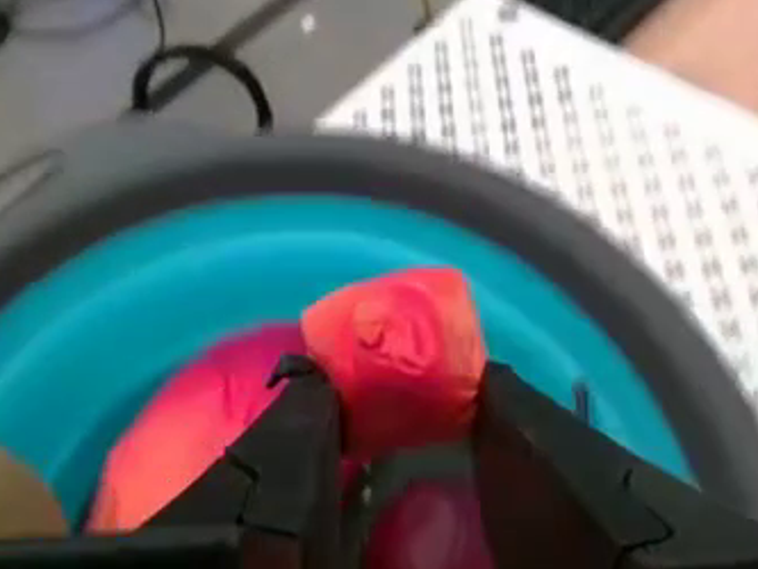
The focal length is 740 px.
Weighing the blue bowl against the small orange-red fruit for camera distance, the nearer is the small orange-red fruit.
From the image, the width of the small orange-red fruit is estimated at 22mm.
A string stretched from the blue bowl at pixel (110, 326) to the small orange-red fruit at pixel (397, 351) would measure 125mm.
